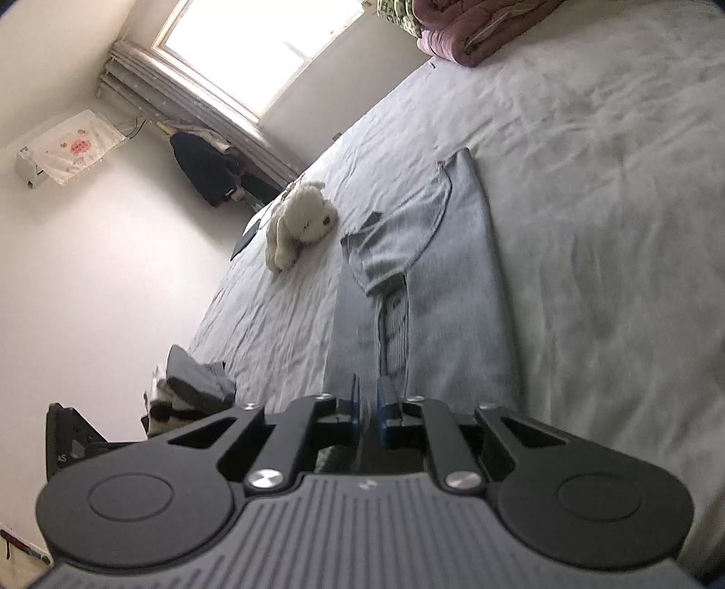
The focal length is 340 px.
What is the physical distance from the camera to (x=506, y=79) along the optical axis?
51.9 cm

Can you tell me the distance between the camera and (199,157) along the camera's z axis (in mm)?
2245

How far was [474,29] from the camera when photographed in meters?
0.656

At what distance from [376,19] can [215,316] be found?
2190mm

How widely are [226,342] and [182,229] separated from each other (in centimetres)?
172.2

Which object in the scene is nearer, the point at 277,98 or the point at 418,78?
the point at 418,78

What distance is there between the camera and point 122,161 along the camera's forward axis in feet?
6.419

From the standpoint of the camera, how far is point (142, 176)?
2065 mm

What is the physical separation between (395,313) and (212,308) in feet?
4.123

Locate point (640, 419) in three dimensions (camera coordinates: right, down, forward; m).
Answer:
(0.159, 0.068, 0.136)

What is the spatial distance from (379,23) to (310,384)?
2445 mm

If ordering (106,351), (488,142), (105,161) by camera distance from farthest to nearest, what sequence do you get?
(105,161) > (106,351) > (488,142)

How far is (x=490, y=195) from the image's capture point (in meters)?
0.375

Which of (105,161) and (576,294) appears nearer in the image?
(576,294)

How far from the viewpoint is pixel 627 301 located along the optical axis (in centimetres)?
18.0

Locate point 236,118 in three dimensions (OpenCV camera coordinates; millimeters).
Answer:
(-1038, -1484, 2289)

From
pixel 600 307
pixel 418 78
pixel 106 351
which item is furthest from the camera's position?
pixel 106 351

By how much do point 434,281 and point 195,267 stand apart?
2.217 metres

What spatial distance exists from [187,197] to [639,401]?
9.232 feet

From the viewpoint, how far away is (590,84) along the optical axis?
0.315m

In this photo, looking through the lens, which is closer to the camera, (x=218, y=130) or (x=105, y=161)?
(x=105, y=161)

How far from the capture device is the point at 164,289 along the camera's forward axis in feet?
6.270

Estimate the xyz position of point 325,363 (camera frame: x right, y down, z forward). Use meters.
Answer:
(-0.054, 0.082, 0.444)
